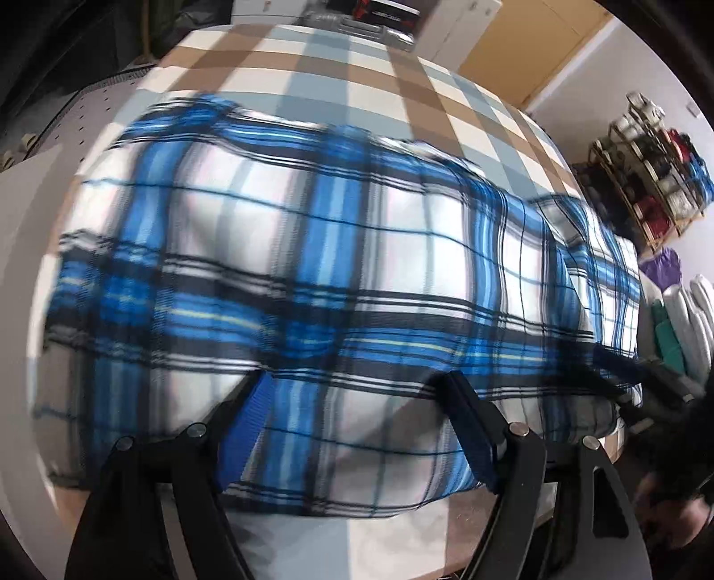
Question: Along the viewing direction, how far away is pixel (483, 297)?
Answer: Roughly 130 mm.

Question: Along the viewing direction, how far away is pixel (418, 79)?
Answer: Roughly 289 mm.

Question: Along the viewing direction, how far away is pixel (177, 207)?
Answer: Roughly 95 mm.

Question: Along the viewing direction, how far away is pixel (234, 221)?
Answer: Roughly 102 mm.

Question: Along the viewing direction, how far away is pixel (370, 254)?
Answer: Roughly 115 mm.

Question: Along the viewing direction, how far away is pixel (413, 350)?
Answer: Roughly 118 mm.

